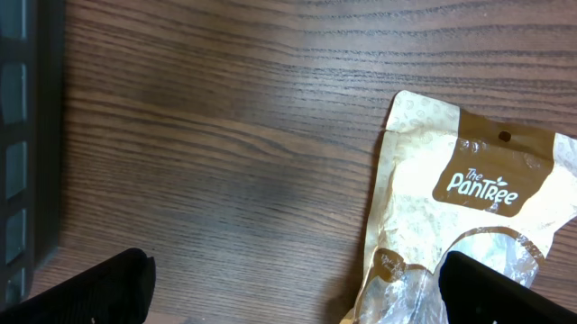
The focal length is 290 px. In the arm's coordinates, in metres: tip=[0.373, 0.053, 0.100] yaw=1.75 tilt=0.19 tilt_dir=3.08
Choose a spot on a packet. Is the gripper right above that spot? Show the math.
Packet: pixel (475, 196)
Spot straight below the gripper: (280, 170)
Offset right in the image ≈ 0.131 m
Offset up in the image ≈ -0.014 m
Image right, in the arm's axes = (cos(yaw), sin(yaw)) = (cos(1.75), sin(1.75)) = (-0.178, 0.984)
Image up, in the arm's axes = (-sin(yaw), cos(yaw)) = (-0.984, -0.178)
Move = offset right × image right + offset up × image up = 0.131 × (-0.178, 0.984) + (-0.014) × (-0.984, -0.178) = (-0.010, 0.131) m
Goal = tip + move = (0.373, 0.053) + (-0.010, 0.131) = (0.363, 0.184) m
Distance to move = √((-0.010)² + 0.131²) = 0.131 m
Lined up (within 0.02 m)? 0.131 ≥ 0.02, so no
